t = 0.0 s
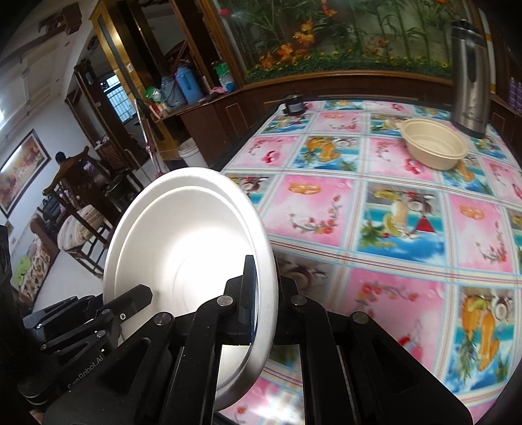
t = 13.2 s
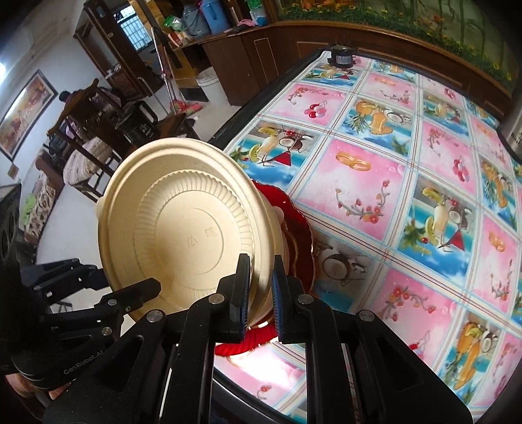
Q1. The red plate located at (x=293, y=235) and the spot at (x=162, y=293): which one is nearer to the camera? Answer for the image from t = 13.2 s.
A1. The spot at (x=162, y=293), it seems.

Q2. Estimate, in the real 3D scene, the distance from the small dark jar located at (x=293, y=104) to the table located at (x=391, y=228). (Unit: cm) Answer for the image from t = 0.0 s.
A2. That's roughly 44.9 cm.

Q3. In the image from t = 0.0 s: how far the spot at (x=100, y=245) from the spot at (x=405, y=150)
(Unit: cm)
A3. Somewhere around 243.3 cm.

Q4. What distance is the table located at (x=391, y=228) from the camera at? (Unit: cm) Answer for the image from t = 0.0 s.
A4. Its depth is about 21.5 cm.

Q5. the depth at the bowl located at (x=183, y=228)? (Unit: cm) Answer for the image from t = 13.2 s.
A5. Around 15.7 cm.

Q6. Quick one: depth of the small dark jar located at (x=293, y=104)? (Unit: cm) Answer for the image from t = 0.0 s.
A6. The camera is 51.2 cm from the small dark jar located at (x=293, y=104).

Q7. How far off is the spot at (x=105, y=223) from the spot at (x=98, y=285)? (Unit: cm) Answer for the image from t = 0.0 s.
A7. Close to 65.0 cm.

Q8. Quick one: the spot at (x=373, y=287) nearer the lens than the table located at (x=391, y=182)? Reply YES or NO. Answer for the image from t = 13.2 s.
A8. YES

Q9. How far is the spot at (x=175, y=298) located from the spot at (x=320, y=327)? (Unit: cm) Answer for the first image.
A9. Straight line: 12.5 cm.

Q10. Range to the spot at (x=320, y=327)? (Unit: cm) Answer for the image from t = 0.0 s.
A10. The depth is 6.1 cm.

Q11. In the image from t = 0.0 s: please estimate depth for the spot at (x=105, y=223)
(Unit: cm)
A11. 137.1 cm.

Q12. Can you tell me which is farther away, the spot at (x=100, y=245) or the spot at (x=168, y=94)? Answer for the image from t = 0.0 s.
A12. The more distant is the spot at (x=100, y=245).

